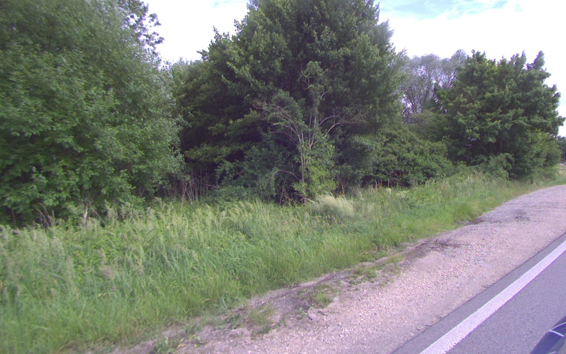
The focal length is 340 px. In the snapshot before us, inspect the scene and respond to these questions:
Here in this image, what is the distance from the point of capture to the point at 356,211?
884cm

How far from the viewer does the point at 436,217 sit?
9.48 metres

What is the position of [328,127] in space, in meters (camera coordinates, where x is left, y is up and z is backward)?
(-1.73, 1.83, -12.86)

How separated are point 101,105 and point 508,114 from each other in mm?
24810

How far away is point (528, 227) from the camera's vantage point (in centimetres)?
837

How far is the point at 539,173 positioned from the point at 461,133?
8027 millimetres

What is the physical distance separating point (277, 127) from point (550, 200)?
1208 cm

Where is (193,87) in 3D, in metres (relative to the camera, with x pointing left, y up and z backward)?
(3.92, 3.79, -14.77)

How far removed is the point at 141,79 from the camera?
9393mm

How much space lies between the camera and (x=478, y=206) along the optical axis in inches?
495

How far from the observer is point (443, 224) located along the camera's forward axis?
9.36 metres

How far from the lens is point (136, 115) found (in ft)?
30.1

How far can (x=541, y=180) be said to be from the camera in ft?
93.7

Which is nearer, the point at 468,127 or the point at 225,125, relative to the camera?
the point at 225,125

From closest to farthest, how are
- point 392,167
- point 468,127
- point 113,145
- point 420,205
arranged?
1. point 113,145
2. point 420,205
3. point 392,167
4. point 468,127

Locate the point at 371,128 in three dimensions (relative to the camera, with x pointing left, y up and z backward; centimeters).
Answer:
(-356, 187, -1346)

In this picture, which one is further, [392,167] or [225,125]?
[392,167]

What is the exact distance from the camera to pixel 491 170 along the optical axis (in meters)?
22.2

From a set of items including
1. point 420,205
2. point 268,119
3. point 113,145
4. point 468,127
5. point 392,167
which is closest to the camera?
point 113,145

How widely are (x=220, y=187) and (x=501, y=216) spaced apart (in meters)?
9.73

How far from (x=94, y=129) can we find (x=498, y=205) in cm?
1492

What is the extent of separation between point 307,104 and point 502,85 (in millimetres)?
19620

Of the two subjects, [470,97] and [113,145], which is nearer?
[113,145]
